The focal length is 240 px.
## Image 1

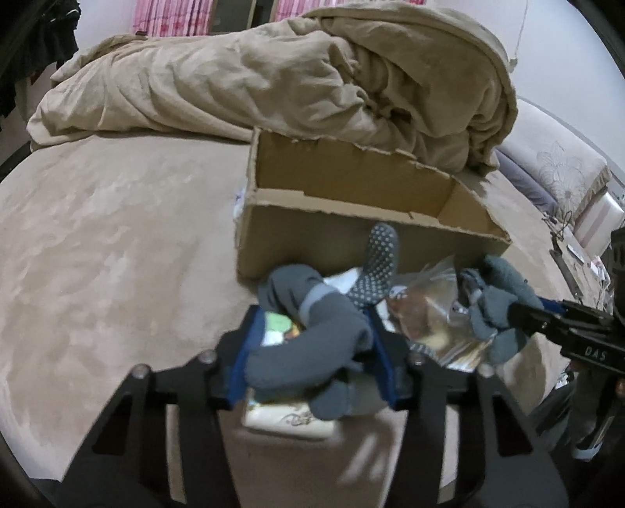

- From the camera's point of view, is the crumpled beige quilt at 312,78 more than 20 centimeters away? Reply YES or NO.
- YES
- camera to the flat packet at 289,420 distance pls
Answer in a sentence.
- The flat packet at 289,420 has a depth from the camera of 9.3 centimeters.
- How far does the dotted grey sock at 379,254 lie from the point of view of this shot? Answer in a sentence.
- From the lens, the dotted grey sock at 379,254 is about 12.2 centimeters away.
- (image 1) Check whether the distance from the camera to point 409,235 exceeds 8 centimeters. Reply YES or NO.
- YES
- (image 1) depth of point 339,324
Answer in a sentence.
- The z-distance from the camera to point 339,324 is 9.2 centimeters.
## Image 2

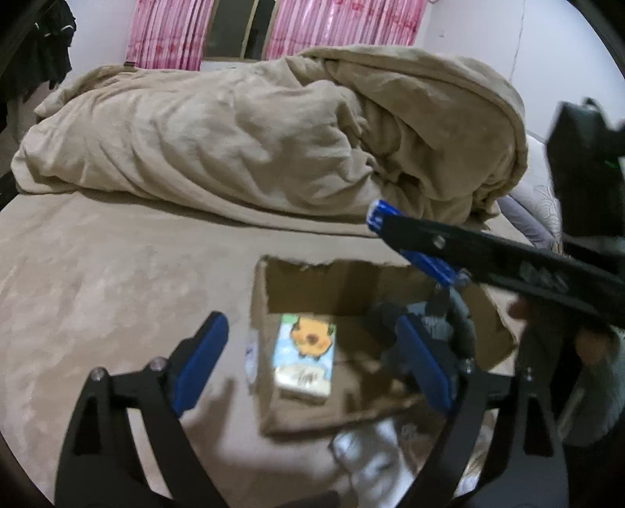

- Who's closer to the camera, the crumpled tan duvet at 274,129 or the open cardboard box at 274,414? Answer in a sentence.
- Of the crumpled tan duvet at 274,129 and the open cardboard box at 274,414, nearest the camera position is the open cardboard box.
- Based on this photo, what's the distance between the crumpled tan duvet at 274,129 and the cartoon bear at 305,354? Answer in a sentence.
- The vector from the crumpled tan duvet at 274,129 to the cartoon bear at 305,354 has a length of 25.5 centimeters.
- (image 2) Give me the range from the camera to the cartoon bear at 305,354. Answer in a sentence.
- The camera is separated from the cartoon bear at 305,354 by 16.4 centimeters.
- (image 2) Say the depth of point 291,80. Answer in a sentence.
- Point 291,80 lies at roughly 40.4 centimeters from the camera.
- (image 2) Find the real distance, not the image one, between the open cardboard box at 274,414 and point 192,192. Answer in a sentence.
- The direct distance between the open cardboard box at 274,414 and point 192,192 works out to 29.1 centimeters.
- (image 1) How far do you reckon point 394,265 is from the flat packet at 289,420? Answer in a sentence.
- The actual distance between point 394,265 and the flat packet at 289,420 is close to 9.5 centimeters.
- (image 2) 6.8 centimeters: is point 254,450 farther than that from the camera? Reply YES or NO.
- YES
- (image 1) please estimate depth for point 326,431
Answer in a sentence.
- The distance from the camera to point 326,431 is 9.3 centimeters.
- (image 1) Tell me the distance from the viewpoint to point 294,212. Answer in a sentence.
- The depth at point 294,212 is 12.1 centimeters.
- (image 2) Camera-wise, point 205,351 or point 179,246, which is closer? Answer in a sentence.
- Depth-wise, of point 205,351 and point 179,246, the nearer is point 205,351.
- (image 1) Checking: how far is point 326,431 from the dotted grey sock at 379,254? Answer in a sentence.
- A string stretched from point 326,431 to the dotted grey sock at 379,254 would measure 9.5 centimeters.
